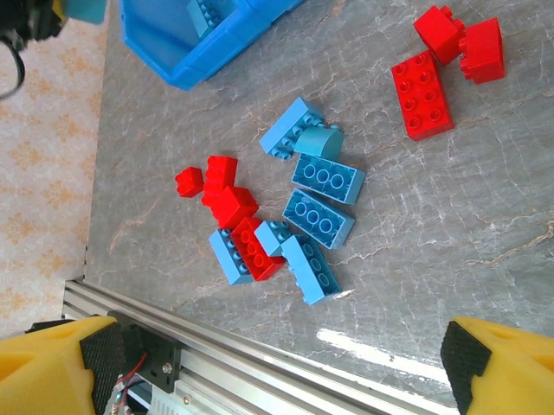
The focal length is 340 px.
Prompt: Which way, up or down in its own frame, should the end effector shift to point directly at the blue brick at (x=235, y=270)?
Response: Move the gripper down.

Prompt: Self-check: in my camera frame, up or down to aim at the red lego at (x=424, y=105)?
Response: Direction: up.

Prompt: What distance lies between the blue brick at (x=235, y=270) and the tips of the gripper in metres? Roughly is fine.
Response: About 0.27 meters from the blue brick at (x=235, y=270).

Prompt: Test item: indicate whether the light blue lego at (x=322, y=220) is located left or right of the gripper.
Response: Going by the photo, right.

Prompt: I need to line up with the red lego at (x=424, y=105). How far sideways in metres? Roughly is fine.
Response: Something like 0.11 meters right.

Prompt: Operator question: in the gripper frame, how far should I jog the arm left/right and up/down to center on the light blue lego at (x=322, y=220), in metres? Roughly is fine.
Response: Shift 0.04 meters right and 0.08 meters down.

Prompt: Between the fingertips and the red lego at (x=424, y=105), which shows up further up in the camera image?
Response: In the camera image, the red lego at (x=424, y=105) appears further up.

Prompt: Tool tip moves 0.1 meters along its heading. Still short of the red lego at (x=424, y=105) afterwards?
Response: Yes.

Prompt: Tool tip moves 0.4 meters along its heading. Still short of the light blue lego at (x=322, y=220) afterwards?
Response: No.

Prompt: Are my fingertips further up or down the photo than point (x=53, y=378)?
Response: In the photo, the fingertips appear further up.

